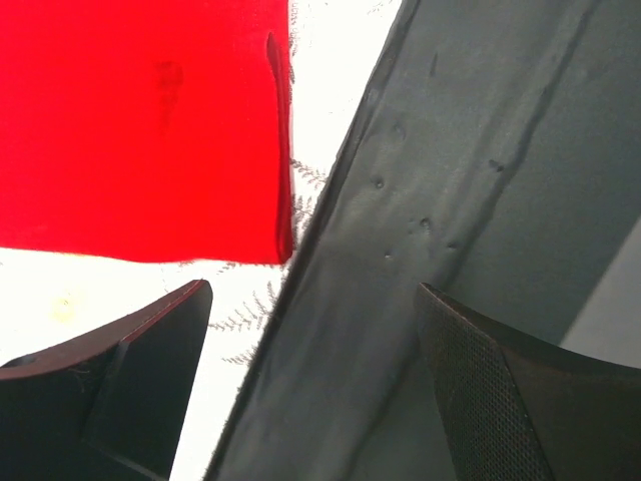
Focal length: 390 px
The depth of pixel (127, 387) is 8.7 cm.
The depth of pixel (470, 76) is 16.3 cm.
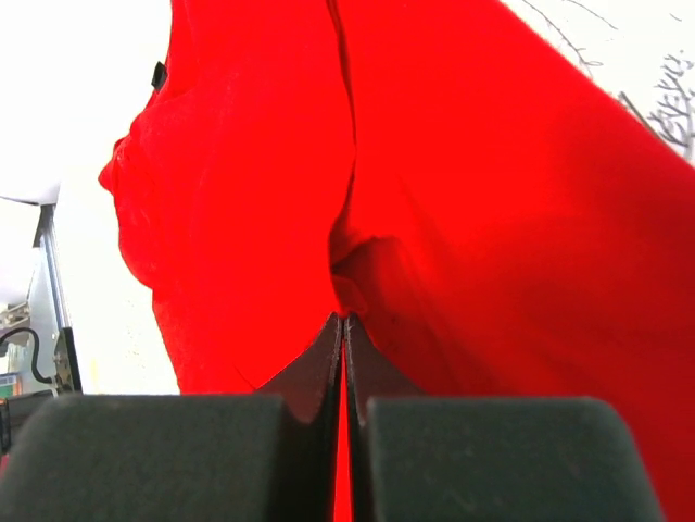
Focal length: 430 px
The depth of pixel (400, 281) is 14.2 cm.
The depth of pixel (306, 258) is 16.4 cm.
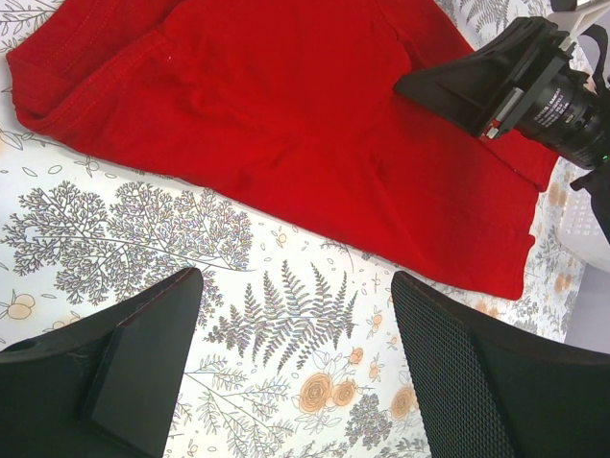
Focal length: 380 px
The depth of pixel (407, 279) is 13.0 cm.
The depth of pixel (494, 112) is 32.1 cm.
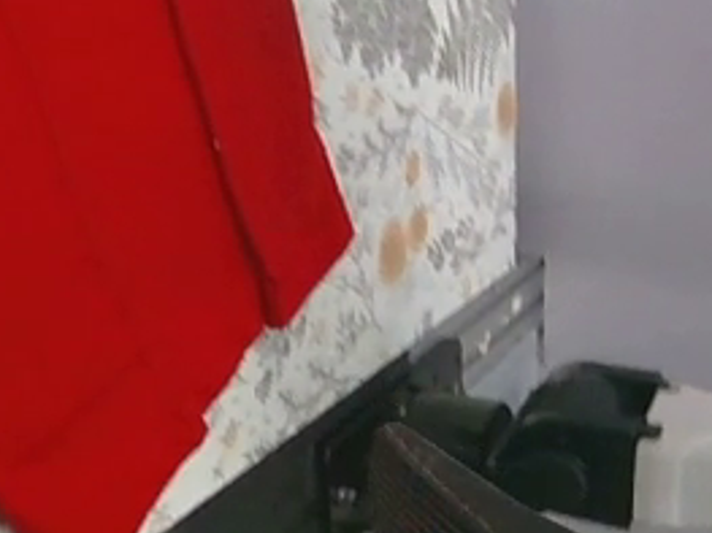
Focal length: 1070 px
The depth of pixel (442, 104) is 69.9 cm.
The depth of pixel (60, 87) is 36.2 cm.
